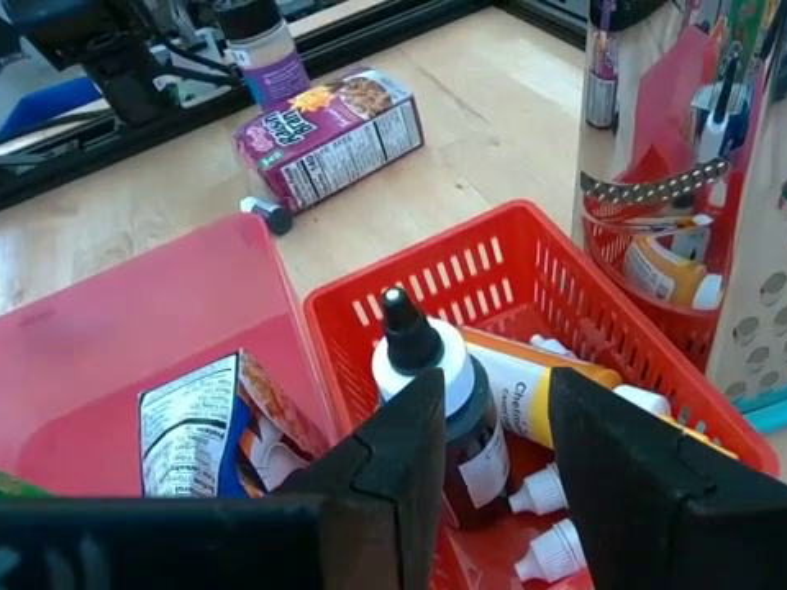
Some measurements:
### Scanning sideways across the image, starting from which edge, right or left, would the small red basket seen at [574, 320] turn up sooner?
Right.

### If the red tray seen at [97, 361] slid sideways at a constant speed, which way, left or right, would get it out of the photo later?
Right.

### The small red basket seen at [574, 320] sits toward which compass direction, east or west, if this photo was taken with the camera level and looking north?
East.

